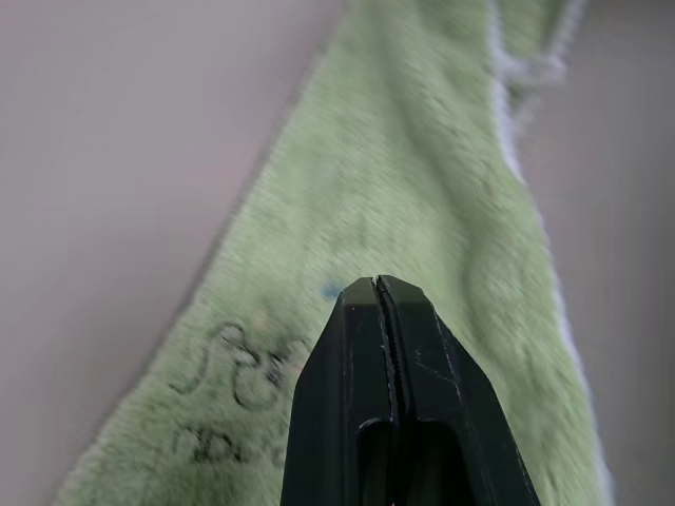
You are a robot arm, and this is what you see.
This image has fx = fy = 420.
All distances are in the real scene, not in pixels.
Between the spot at pixel x=299, y=108 and the spot at pixel x=353, y=376, how far is it? Tell me briefly. -> Best guess: 6.6 inches.
What distance separates the spot at pixel x=403, y=427 from the camera? Answer in a sentence. -> The camera is 2.4 inches from the spot at pixel x=403, y=427.
From the camera's point of view, is the spot at pixel x=507, y=216 or the spot at pixel x=276, y=188 farther away? Answer in a sentence. -> The spot at pixel x=276, y=188 is more distant.
Guess how far the spot at pixel x=299, y=108 is from the lens. Answer in a sentence. -> It's about 8.0 inches away.
How far away does the spot at pixel x=281, y=337 sit from the point where this was shot? Tell me briefly. -> Estimated at 5.7 inches.
Find the depth of the spot at pixel x=247, y=182. Tell me briefly. -> Maybe 7.5 inches.
Is the spot at pixel x=353, y=376 less than 5 inches from the camera? Return a boolean. -> true
